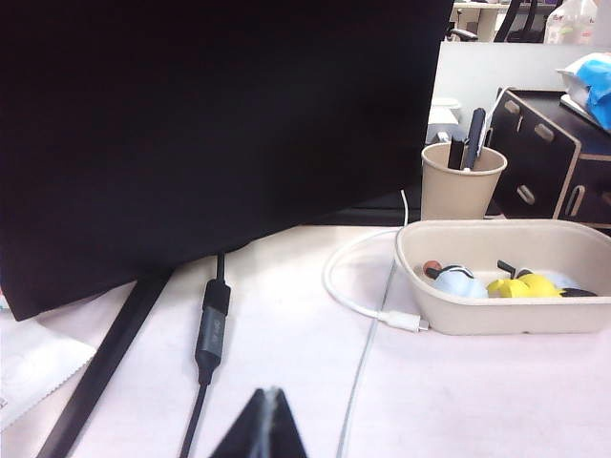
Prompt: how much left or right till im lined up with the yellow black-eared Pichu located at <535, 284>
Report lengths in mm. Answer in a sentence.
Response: Lining my fingers up with the yellow black-eared Pichu located at <535, 284> takes a sideways move of 182 millimetres right.

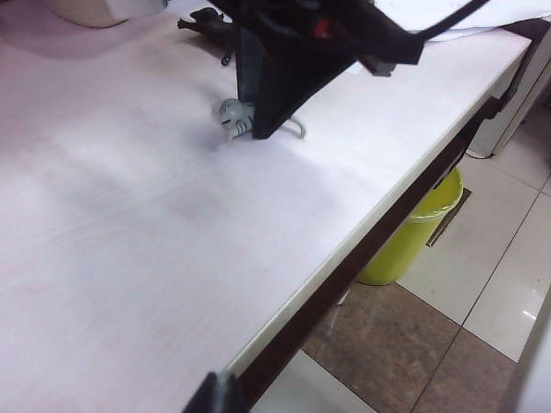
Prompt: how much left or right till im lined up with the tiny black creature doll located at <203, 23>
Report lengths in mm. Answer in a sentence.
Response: Lining my fingers up with the tiny black creature doll located at <203, 23> takes a sideways move of 39 millimetres left.

